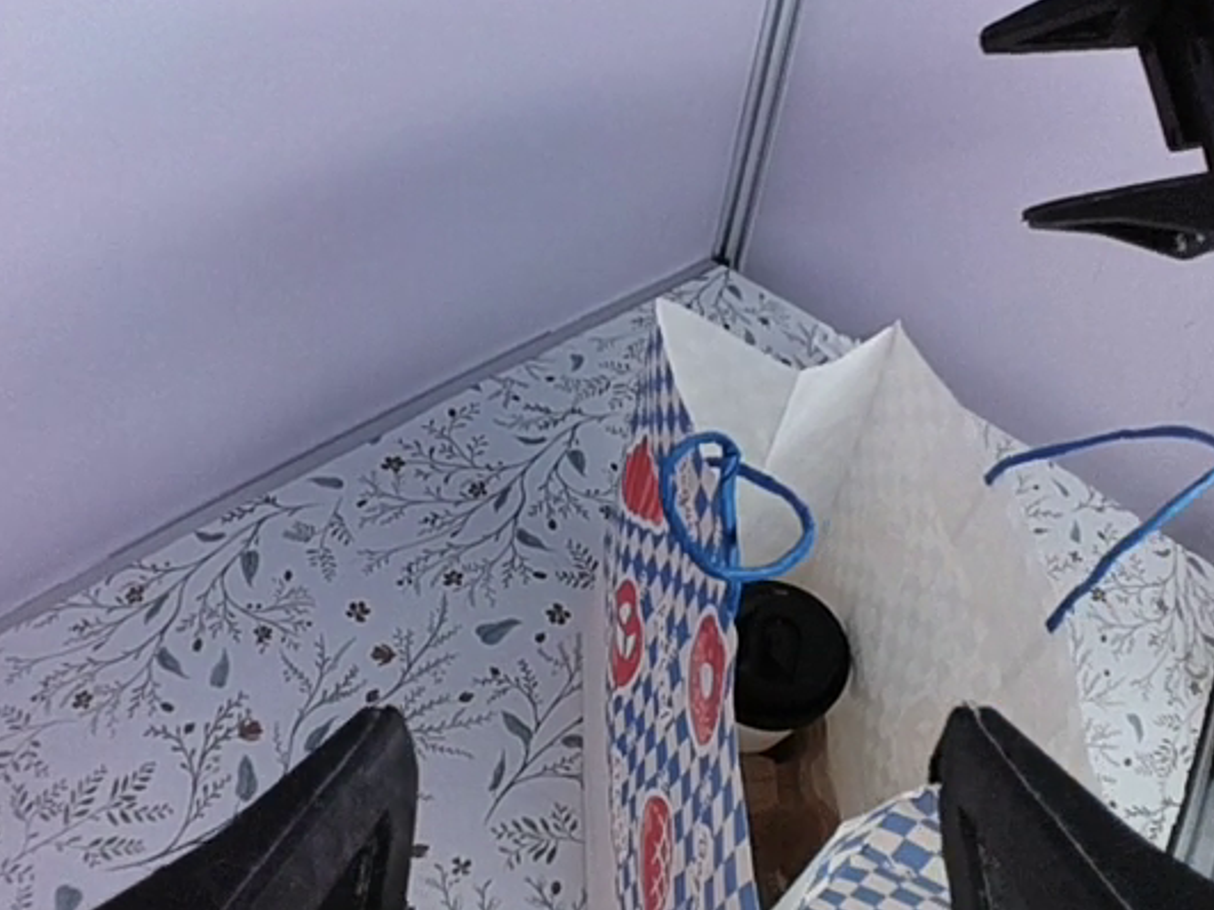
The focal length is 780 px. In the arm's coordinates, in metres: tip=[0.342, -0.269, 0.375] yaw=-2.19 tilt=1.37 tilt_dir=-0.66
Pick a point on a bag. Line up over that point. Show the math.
Bag: at (922, 563)
Where the gripper would land: below the image
Error right in the image: about 0.148 m
Error up in the image: about 0.175 m
Image right, in the arm's axes = (cos(yaw), sin(yaw)) = (cos(-2.19), sin(-2.19)) = (-0.580, -0.814)
Image up, in the arm's axes = (-sin(yaw), cos(yaw)) = (0.814, -0.580)
Move = error right * image right + error up * image up = 0.148 * (-0.580, -0.814) + 0.175 * (0.814, -0.580) = (0.057, -0.222) m
New position = tip + move = (0.342, -0.269) + (0.057, -0.222) = (0.399, -0.491) m
Length of the move = sqrt(0.057^2 + (-0.222)^2) = 0.229 m
Lined up before moving (within 0.02 m)? 0.229 >= 0.02, so no
